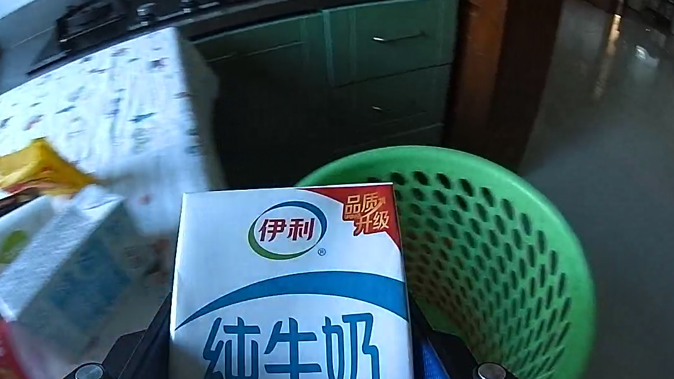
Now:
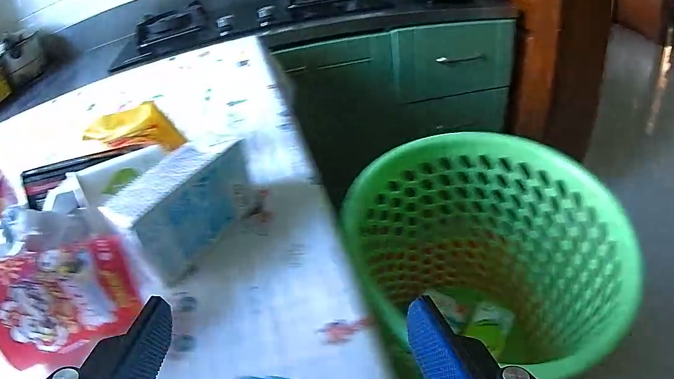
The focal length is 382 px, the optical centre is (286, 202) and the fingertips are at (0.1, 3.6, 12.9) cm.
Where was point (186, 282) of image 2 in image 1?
[90, 353]
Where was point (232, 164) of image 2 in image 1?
[119, 227]
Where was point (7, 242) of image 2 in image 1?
out of view
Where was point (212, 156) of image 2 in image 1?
[93, 225]
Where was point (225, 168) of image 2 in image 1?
[110, 234]
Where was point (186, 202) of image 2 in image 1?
[70, 282]
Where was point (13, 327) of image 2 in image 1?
out of view
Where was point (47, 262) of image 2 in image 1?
out of view
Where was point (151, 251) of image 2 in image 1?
[43, 337]
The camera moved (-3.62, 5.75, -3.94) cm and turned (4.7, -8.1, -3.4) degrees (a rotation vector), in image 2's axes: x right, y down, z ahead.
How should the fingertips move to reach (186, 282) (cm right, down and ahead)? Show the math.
Match in image 1: (90, 353)
Lens distortion: too large to triangulate
Estimated depth ≈ 26.1 cm
Right of the camera ≈ -7.1 cm
Down from the camera ≈ 5.7 cm
From the fingertips = (right, down, depth) - fingertips = (-7.1, 5.7, 26.1) - (0.1, 3.6, 12.9) = (-7.2, 2.1, 13.2) cm
Between the fingers? no
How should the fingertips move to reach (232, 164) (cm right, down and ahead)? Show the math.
Match in image 1: (119, 227)
Lens distortion: small
With the camera's turn undone = (119, 227) rotated by (-4.7, 8.1, 3.4) degrees = (177, 249)
Disparity in y = 249 - 164 = 85 px
Pixels from centre = 249 - 202 = 47 px
Depth = (focal length × move down - pixels from centre × move ahead) / disparity = (382 × 5.75 - 47 × (-3.94)) / 85 = (2196.5 - (-185.18)) / 85 = 2381.68 / 85 = 28.0 cm
Right of the camera = (x - centre x) × depth / focal length = (232 - 286) × 28.0 / 382 = -4.0 cm
Down from the camera = (y - centre y) × depth / focal length = (164 - 202) × 28.0 / 382 = -2.8 cm
From the fingertips = (right, down, depth) - fingertips = (-4.0, -2.8, 28.0) - (0.1, 3.6, 12.9) = (-4.1, -6.4, 15.1) cm
Between the fingers? no
